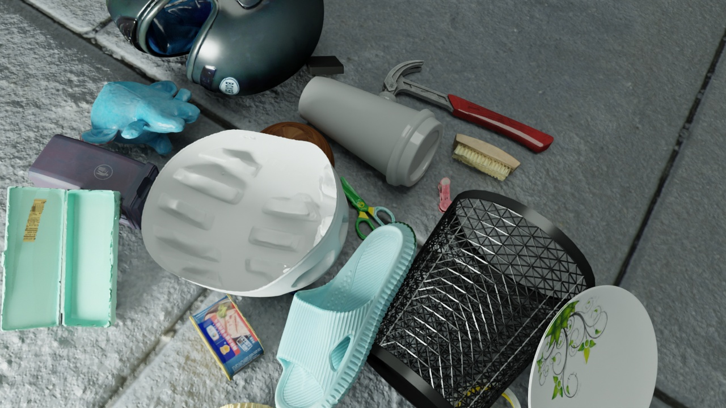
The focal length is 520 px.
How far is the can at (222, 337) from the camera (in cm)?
69.8
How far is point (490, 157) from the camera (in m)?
0.86
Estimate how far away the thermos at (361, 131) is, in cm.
84.9
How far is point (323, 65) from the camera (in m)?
0.91
